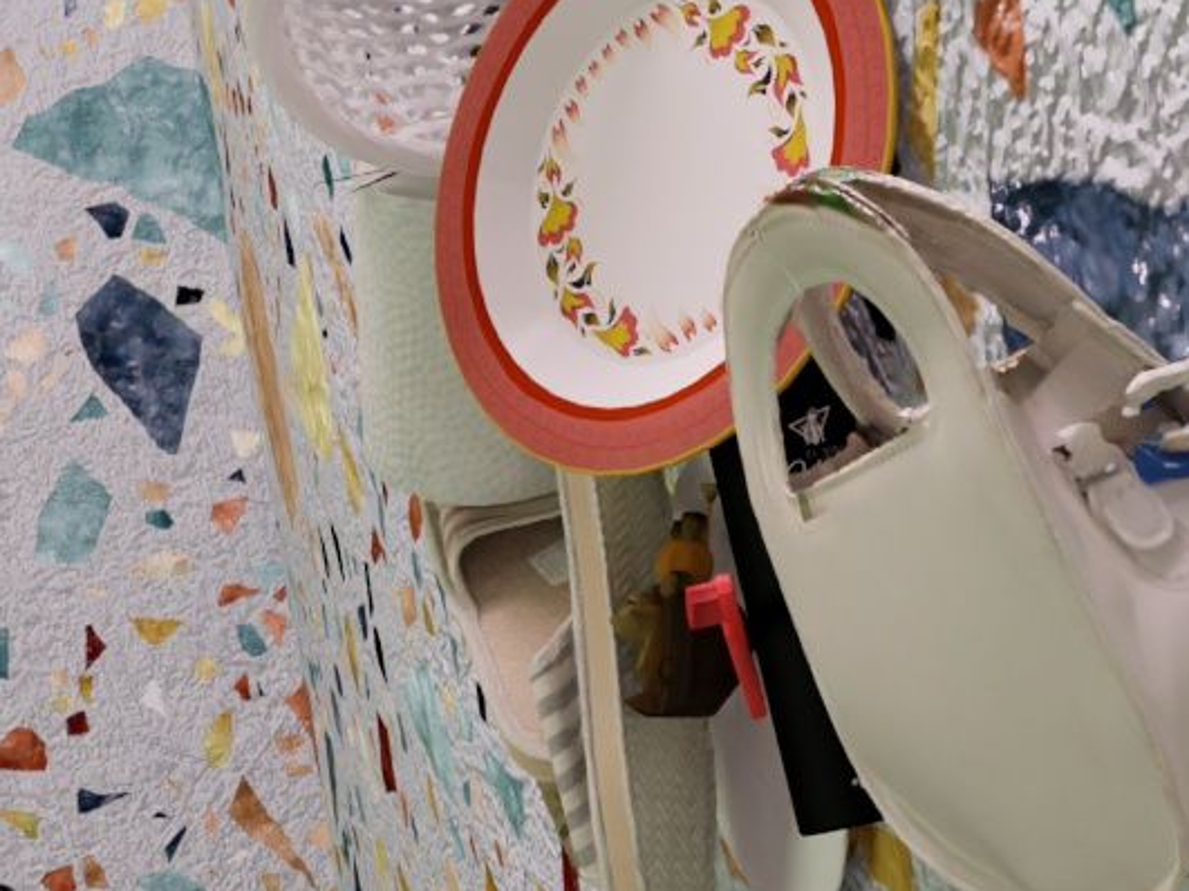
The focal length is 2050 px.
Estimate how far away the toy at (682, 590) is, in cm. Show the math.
Endpoints: (673, 519), (716, 714)
Actual span ≈ 8.4 cm
Span in pixels = √((716 - 673)² + (714 - 519)²) = 200 px
Distance from the camera = focal length × actual span / span in pixels = 2050 × 8.4 / 200 = 86.1 cm
